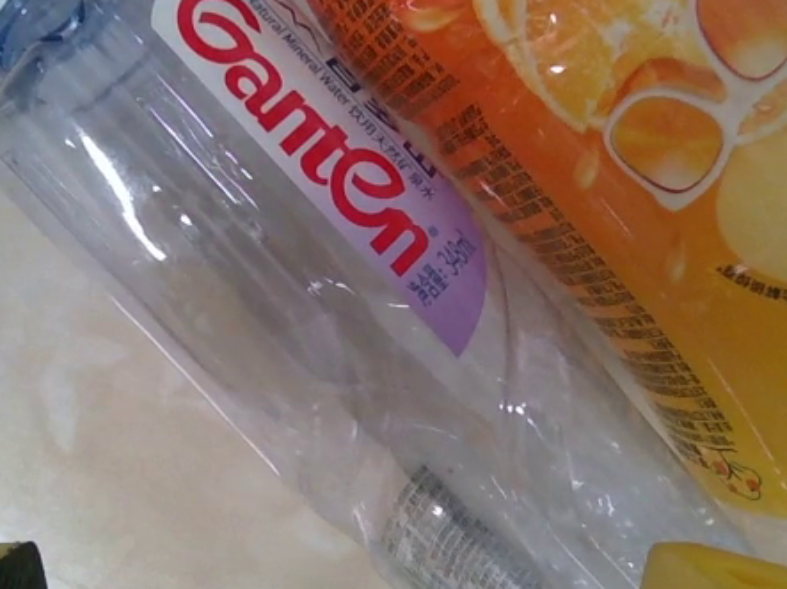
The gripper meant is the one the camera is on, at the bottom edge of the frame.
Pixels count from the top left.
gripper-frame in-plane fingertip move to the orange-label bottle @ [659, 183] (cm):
4.3 to the right / 4.7 up
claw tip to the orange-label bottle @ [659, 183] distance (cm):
6.9
